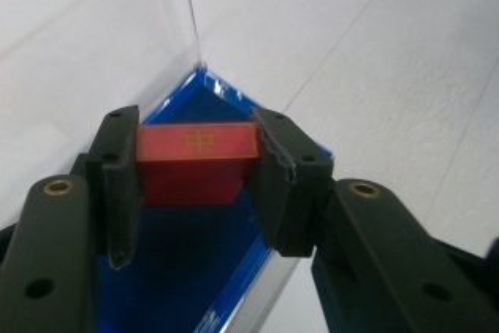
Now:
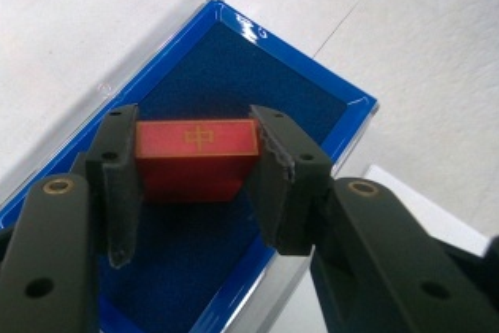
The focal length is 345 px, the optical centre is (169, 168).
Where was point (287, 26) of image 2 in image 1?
[259, 88]
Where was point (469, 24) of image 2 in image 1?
[403, 91]
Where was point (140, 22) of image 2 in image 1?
[135, 82]
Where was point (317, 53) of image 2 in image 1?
[284, 111]
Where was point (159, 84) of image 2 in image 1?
hidden
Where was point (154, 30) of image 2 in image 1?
[147, 89]
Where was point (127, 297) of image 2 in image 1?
[127, 321]
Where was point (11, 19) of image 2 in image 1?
[23, 76]
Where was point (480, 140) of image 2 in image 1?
[416, 186]
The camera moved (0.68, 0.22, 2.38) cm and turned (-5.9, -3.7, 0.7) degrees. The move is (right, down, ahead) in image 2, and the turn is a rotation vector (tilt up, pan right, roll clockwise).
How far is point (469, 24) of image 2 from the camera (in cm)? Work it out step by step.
Match in image 1: (403, 91)
Lens distortion: small
With the camera's turn undone = (403, 91) rotated by (5.9, 3.7, -0.7) degrees = (444, 45)
Disparity in x = 444 - 469 = -25 px
Pixels from centre = 444 - 169 = 275 px
Depth = (focal length · move right - pixels from centre · move ahead) / disparity = (345 · 0.68 - 275 · 2.38) / (-25) = (234.6 - 654.5) / (-25) = -419.9 / (-25) = 16.8 cm
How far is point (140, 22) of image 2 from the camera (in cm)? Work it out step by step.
Match in image 1: (135, 82)
Lens distortion: small
With the camera's turn undone = (135, 82) rotated by (5.9, 3.7, -0.7) degrees = (155, 44)
Disparity in y = 44 - 22 = 22 px
Pixels from centre = 44 - 168 = -124 px
Depth = (focal length · move down - pixels from centre · move ahead) / disparity = (345 · 0.22 - (-124) · 2.38) / 22 = (75.9 - (-295.12)) / 22 = 371.02 / 22 = 16.9 cm
